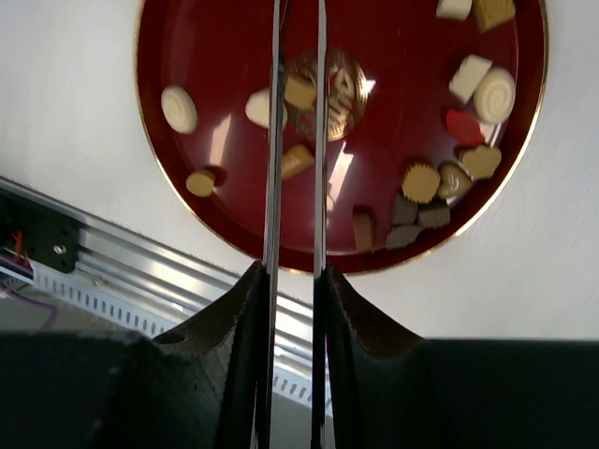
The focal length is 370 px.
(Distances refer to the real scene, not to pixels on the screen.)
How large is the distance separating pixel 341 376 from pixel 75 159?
0.383 m

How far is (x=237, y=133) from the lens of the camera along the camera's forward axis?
0.317 m

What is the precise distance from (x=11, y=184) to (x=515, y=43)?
490 mm

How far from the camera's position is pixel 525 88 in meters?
0.248

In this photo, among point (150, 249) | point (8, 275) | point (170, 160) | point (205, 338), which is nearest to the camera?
point (205, 338)

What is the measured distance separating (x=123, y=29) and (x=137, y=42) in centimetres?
4.2

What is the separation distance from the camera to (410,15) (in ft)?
0.843

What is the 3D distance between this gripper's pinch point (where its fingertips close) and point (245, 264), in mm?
227

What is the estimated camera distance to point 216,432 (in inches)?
2.67

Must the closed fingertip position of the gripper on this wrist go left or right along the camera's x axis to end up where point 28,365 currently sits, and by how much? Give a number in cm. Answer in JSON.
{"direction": "left", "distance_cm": 2.2}

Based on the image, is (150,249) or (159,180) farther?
(150,249)

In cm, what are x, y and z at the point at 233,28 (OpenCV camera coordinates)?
(-5.3, -15.3, 28.5)

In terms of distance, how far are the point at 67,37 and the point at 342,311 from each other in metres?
0.366

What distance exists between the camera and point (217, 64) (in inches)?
11.73

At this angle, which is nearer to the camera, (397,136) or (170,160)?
(397,136)

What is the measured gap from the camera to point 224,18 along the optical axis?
28.3cm

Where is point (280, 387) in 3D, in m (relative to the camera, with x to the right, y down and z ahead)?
(-0.024, 0.189, 0.422)

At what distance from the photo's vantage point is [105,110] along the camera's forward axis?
1.113 feet

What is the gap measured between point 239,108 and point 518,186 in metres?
0.235

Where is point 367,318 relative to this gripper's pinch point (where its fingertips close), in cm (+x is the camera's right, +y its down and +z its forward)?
(1.9, 0.5, -6.1)

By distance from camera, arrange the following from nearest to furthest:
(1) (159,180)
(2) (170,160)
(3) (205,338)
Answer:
(3) (205,338), (2) (170,160), (1) (159,180)

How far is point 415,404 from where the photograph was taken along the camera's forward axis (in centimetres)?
4.3

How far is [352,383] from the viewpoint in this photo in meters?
0.066

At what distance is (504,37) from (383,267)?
19.0 cm

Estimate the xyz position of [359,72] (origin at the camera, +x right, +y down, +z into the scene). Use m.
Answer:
(0.045, -0.116, 0.278)

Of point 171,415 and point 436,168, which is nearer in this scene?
point 171,415

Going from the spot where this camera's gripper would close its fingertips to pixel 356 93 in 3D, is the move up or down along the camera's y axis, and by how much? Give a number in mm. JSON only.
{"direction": "up", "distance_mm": 120}
